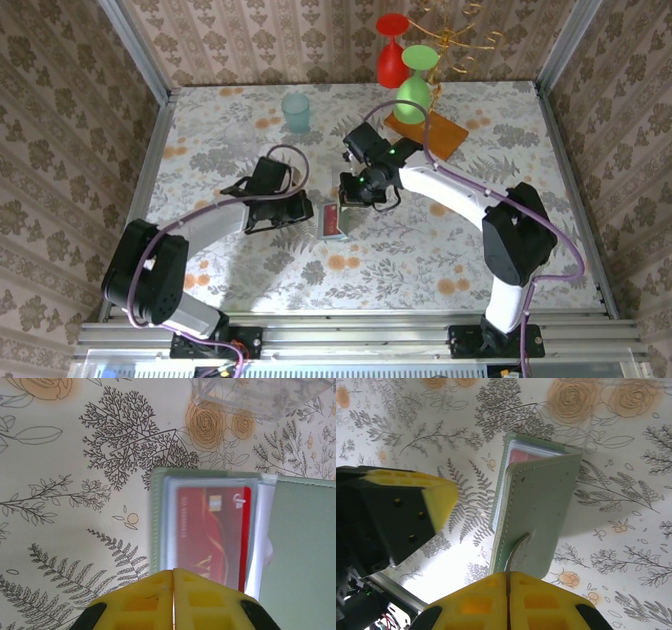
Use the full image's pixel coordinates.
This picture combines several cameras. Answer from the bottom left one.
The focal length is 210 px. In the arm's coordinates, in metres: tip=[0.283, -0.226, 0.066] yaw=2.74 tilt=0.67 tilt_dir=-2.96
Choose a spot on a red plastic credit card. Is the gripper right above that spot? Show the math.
Red plastic credit card: at (209, 535)
Going straight down, the gripper lands at: (132, 550)
Offset right in the picture ≈ 0.062 m
Offset up in the picture ≈ 0.002 m
Picture right, in the arm's axes = (cos(yaw), sin(yaw)) = (cos(2.74), sin(2.74)) = (-0.920, 0.391)
Picture up, in the arm's axes = (-sin(yaw), cos(yaw)) = (-0.391, -0.920)
Move = offset right * picture right + offset up * picture up = 0.062 * (-0.920, 0.391) + 0.002 * (-0.391, -0.920) = (-0.058, 0.022) m
Goal = tip + move = (0.283, -0.226) + (-0.058, 0.022) = (0.225, -0.204) m
Length of the move = sqrt((-0.058)^2 + 0.022^2) = 0.062 m
Lined up (within 0.02 m)? 0.062 >= 0.02, so no
